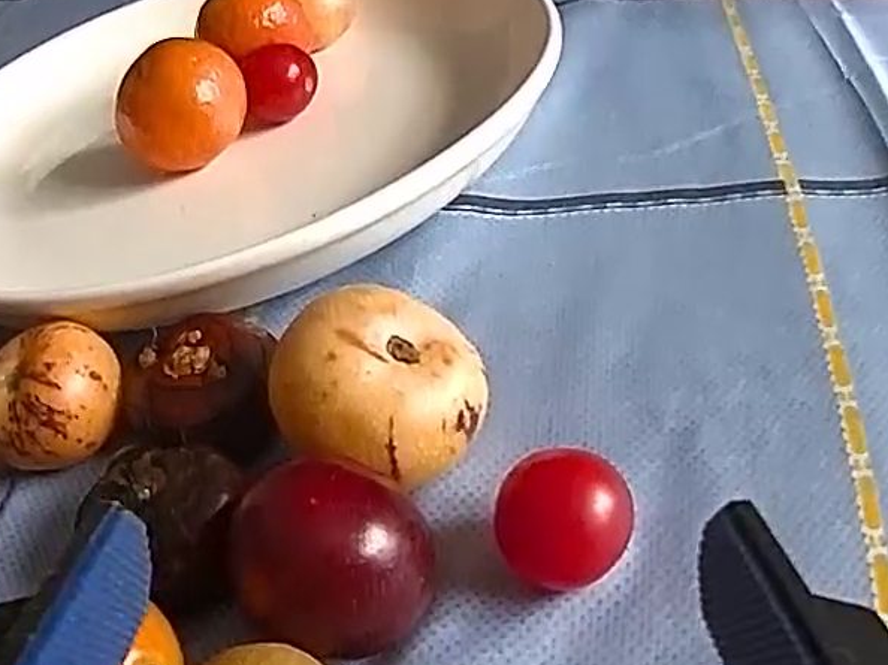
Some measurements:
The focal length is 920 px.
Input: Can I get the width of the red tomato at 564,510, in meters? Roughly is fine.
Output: That'd be about 0.03 meters.
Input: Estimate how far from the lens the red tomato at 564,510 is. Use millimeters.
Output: Somewhere near 169 millimeters.
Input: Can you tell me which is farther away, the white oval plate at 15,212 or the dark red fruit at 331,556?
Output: The white oval plate is more distant.
